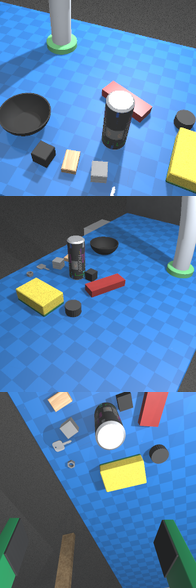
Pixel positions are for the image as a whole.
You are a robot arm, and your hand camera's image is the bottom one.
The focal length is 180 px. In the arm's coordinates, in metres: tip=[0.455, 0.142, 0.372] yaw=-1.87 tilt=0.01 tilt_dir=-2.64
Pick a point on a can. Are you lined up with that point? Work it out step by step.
Can: pixel (108, 427)
Where the gripper would land: (91, 398)
Offset right in the image ≈ 0.029 m
Offset up in the image ≈ -0.016 m
Image right, in the arm's axes = (cos(yaw), sin(yaw)) = (cos(-1.87), sin(-1.87)) = (-0.295, -0.956)
Image up, in the arm's axes = (-sin(yaw), cos(yaw)) = (0.956, -0.295)
Move = offset right * image right + offset up * image up = 0.029 * (-0.295, -0.956) + (-0.016) * (0.956, -0.295) = (-0.024, -0.023) m
Goal = tip + move = (0.455, 0.142) + (-0.024, -0.023) = (0.431, 0.119) m
Length of the move = sqrt((-0.024)^2 + (-0.023)^2) = 0.033 m
Lined up (within 0.02 m)? 0.033 >= 0.02, so no
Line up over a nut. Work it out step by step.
Nut: pixel (72, 462)
Where the gripper would land: (91, 398)
Offset right in the image ≈ -0.051 m
Offset up in the image ≈ -0.156 m
Image right, in the arm's axes = (cos(yaw), sin(yaw)) = (cos(-1.87), sin(-1.87)) = (-0.295, -0.956)
Image up, in the arm's axes = (-sin(yaw), cos(yaw)) = (0.956, -0.295)
Move = offset right * image right + offset up * image up = -0.051 * (-0.295, -0.956) + (-0.156) * (0.956, -0.295) = (-0.134, 0.095) m
Goal = tip + move = (0.455, 0.142) + (-0.134, 0.095) = (0.321, 0.237) m
Length of the move = sqrt((-0.134)^2 + 0.095^2) = 0.164 m
Lined up before moving (within 0.02 m)? 0.164 >= 0.02, so no
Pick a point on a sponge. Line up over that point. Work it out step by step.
Sponge: pixel (123, 473)
Where the gripper would land: (91, 398)
Offset right in the image ≈ 0.086 m
Offset up in the image ≈ -0.170 m
Image right, in the arm's axes = (cos(yaw), sin(yaw)) = (cos(-1.87), sin(-1.87)) = (-0.295, -0.956)
Image up, in the arm's axes = (-sin(yaw), cos(yaw)) = (0.956, -0.295)
Move = offset right * image right + offset up * image up = 0.086 * (-0.295, -0.956) + (-0.170) * (0.956, -0.295) = (-0.188, -0.032) m
Goal = tip + move = (0.455, 0.142) + (-0.188, -0.032) = (0.267, 0.110) m
Length of the move = sqrt((-0.188)^2 + (-0.032)^2) = 0.191 m
Lined up before moving (within 0.02 m)? 0.191 >= 0.02, so no
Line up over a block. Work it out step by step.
Block: pixel (59, 400)
Where the gripper would land: (91, 398)
Offset right in the image ≈ -0.068 m
Offset up in the image ≈ -0.001 m
Image right, in the arm's axes = (cos(yaw), sin(yaw)) = (cos(-1.87), sin(-1.87)) = (-0.295, -0.956)
Image up, in the arm's axes = (-sin(yaw), cos(yaw)) = (0.956, -0.295)
Move = offset right * image right + offset up * image up = -0.068 * (-0.295, -0.956) + (-0.001) * (0.956, -0.295) = (0.019, 0.065) m
Goal = tip + move = (0.455, 0.142) + (0.019, 0.065) = (0.474, 0.207) m
Length of the move = sqrt(0.019^2 + 0.065^2) = 0.068 m
Lined up before moving (within 0.02 m)? 0.068 >= 0.02, so no
